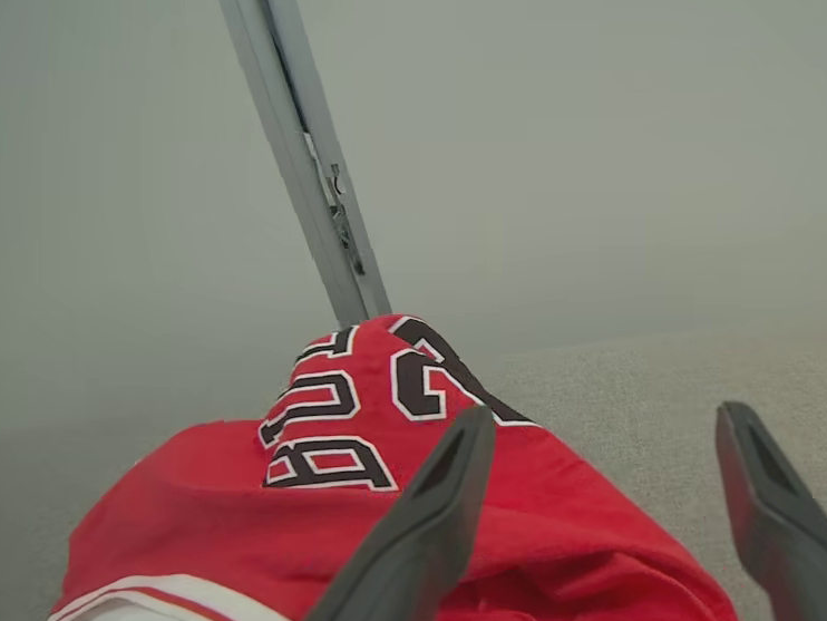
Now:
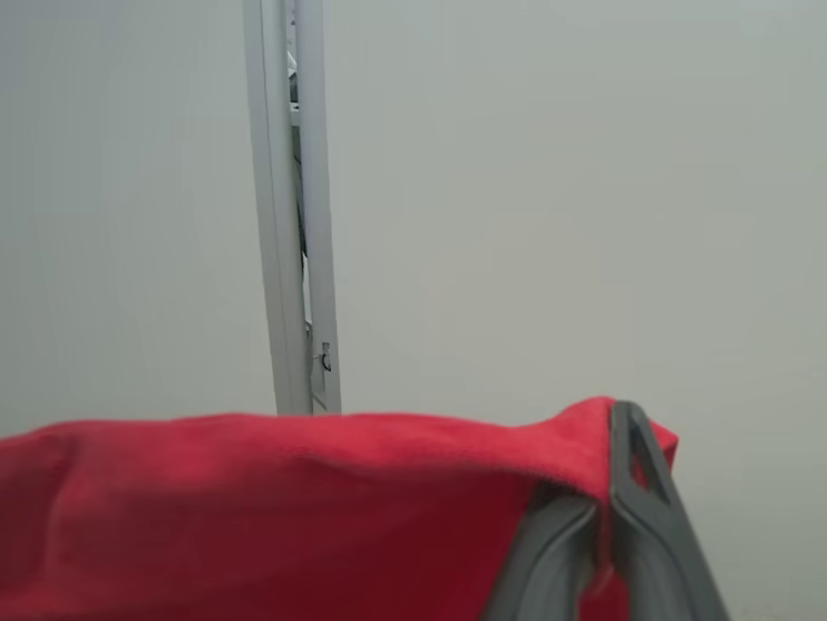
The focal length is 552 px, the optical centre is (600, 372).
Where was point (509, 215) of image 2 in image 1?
out of view
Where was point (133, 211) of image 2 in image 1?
[108, 64]
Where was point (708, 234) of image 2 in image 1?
out of view
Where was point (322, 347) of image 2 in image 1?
[331, 173]
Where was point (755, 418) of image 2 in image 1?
[770, 172]
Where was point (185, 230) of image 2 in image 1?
[165, 73]
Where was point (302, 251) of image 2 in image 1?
[284, 73]
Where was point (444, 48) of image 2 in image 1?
out of view
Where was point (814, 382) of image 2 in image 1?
out of view
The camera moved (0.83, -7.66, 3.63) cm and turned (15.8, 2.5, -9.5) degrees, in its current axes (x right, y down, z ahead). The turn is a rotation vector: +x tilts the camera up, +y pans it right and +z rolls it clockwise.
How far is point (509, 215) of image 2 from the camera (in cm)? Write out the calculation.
Same point in image 1: out of view, so can't triangulate
Estimated depth ≈ 63.2 cm
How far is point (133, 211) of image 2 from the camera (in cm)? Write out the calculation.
Same point in image 1: (108, 64)
Lens distortion: too large to triangulate
Estimated depth ≈ 60.0 cm
